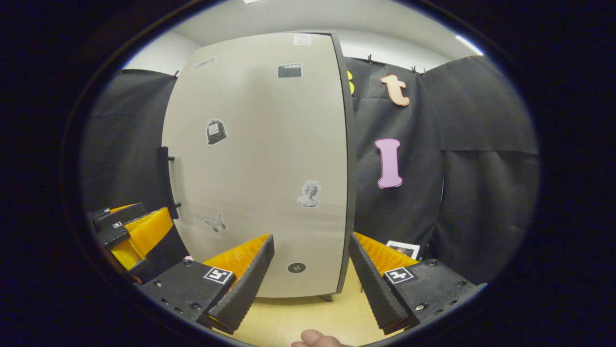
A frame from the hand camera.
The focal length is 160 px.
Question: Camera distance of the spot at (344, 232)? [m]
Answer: Approx. 0.271 m.

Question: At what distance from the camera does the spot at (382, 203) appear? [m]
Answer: Approx. 0.649 m.

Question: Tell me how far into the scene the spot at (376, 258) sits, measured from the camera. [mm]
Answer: Approx. 94 mm.

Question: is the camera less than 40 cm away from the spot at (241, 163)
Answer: Yes.

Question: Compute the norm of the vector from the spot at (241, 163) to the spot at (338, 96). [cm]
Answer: Approx. 21.2 cm.

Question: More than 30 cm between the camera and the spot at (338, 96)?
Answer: No.

